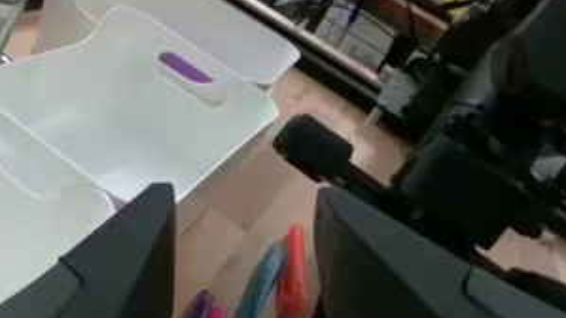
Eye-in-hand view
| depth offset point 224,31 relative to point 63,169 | 30.5 centimetres |
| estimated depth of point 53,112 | 39.6 centimetres |
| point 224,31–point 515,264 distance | 34.8 centimetres |
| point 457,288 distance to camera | 7.4 centimetres |
